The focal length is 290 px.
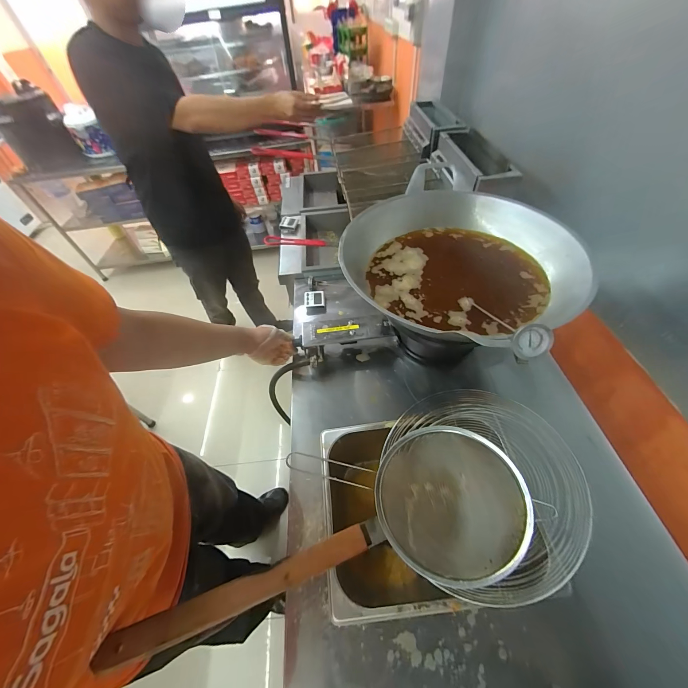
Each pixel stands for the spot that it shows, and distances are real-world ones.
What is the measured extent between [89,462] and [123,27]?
1.234m

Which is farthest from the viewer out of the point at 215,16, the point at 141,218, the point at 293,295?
the point at 141,218

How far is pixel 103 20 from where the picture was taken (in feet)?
2.629

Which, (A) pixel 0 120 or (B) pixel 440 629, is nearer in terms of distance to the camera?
(B) pixel 440 629

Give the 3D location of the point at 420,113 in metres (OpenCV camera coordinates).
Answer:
(0.333, -0.998, 1.258)

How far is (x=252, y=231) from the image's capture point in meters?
2.522

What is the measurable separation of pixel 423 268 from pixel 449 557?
56.5 cm

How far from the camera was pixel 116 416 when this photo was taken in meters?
0.288

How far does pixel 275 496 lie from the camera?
52.91 inches

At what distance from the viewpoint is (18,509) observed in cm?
18.9

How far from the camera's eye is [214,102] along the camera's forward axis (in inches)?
33.20

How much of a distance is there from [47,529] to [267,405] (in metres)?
1.489

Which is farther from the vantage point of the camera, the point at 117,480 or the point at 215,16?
the point at 215,16

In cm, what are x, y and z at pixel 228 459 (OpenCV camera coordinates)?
(-59.0, 59.3, 148.8)

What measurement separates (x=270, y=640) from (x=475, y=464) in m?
1.394

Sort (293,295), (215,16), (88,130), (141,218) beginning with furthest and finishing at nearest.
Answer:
(141,218) > (88,130) > (215,16) > (293,295)

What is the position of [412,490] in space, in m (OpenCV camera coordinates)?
(0.120, 0.257, 0.508)

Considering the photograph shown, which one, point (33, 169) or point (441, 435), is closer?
point (441, 435)

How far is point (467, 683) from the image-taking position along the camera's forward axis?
0.431 meters

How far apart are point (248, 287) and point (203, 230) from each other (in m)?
0.414

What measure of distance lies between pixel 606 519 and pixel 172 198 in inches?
67.59

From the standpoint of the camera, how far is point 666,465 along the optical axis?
647 millimetres

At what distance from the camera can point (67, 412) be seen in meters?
0.234
